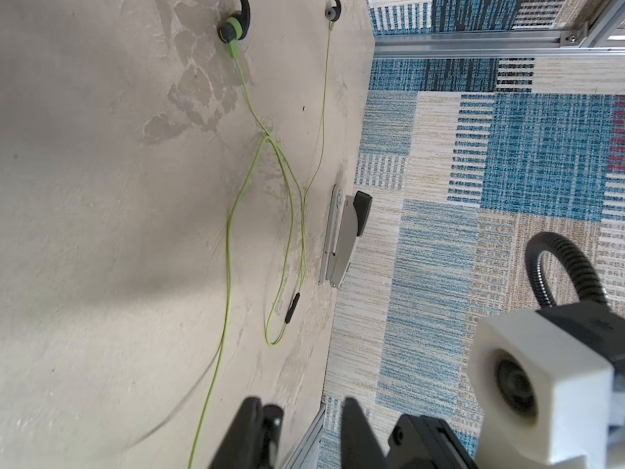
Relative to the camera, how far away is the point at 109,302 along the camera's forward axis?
0.169 meters

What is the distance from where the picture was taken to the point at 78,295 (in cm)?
15.3

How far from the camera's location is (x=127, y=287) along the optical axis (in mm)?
178

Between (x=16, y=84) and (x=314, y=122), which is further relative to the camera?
(x=314, y=122)

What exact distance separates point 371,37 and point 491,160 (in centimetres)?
31.4

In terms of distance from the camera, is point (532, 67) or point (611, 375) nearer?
point (611, 375)

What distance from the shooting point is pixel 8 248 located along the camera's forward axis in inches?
4.87

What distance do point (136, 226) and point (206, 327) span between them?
0.338ft

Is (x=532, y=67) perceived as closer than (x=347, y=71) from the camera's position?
No

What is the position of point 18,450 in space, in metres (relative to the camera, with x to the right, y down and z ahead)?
(-0.119, 0.082, 0.138)

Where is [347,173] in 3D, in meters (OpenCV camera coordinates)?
(0.062, -0.104, 0.607)

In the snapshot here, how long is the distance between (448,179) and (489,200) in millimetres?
83

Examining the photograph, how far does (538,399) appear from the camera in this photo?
9.6cm

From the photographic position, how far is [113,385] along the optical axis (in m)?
0.179

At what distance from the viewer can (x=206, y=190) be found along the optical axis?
0.754 feet

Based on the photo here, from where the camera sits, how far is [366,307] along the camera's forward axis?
0.715m

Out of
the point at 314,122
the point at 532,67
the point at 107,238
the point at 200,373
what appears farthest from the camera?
the point at 532,67

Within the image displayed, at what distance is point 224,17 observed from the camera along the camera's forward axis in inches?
8.64

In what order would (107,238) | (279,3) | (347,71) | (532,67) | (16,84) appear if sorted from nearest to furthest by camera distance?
(16,84) < (107,238) < (279,3) < (347,71) < (532,67)

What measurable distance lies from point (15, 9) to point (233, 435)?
148 mm

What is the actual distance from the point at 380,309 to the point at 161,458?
53.6 centimetres

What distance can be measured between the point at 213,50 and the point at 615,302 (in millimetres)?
721

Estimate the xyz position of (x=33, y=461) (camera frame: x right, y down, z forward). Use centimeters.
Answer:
(-11.8, 9.0, 14.5)
